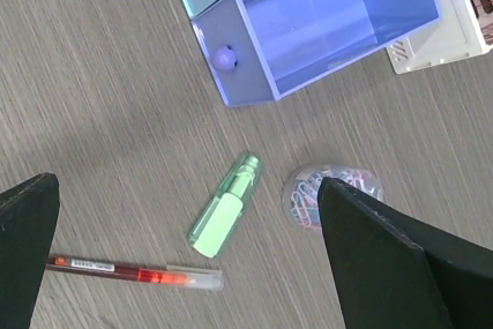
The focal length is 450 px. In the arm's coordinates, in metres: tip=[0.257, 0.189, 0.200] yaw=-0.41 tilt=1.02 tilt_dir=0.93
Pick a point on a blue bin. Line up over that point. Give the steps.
Blue bin: at (286, 30)
Where the gripper would land: (100, 180)
Error right in the image ~ 0.150 m
Error up in the image ~ 0.124 m
Image right, in the arm's axes = (cos(yaw), sin(yaw)) = (cos(-0.41), sin(-0.41)) = (0.917, -0.399)
Image up, in the arm's axes = (-sin(yaw), cos(yaw)) = (0.399, 0.917)
Move = error right * image right + error up * image up = 0.150 * (0.917, -0.399) + 0.124 * (0.399, 0.917) = (0.187, 0.054) m
New position = tip + move = (0.257, 0.189) + (0.187, 0.054) = (0.444, 0.243) m
Length of the move = sqrt(0.187**2 + 0.054**2) = 0.195 m
Lined up already (within 0.02 m)? 0.195 >= 0.02, so no
